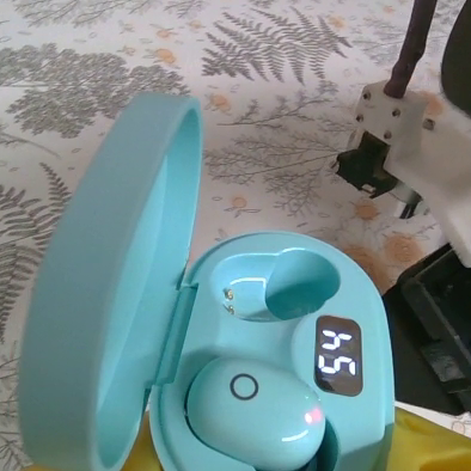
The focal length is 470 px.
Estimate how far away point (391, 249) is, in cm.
31.3
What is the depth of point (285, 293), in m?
0.100
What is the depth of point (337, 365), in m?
0.078
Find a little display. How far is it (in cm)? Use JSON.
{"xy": [338, 335], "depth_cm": 8.2}
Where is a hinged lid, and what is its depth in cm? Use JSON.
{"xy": [103, 305], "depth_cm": 5.1}
